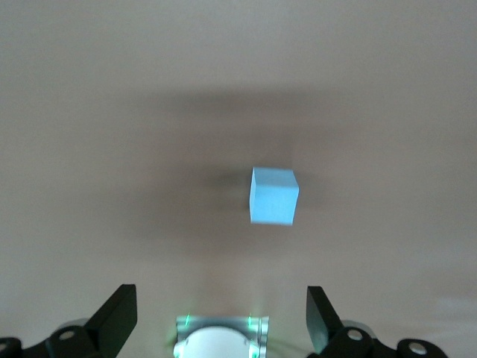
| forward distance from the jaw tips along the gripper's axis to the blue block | 23.9cm. |
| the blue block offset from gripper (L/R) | Right 5.5cm. |
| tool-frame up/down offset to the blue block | Up 3.0cm. |
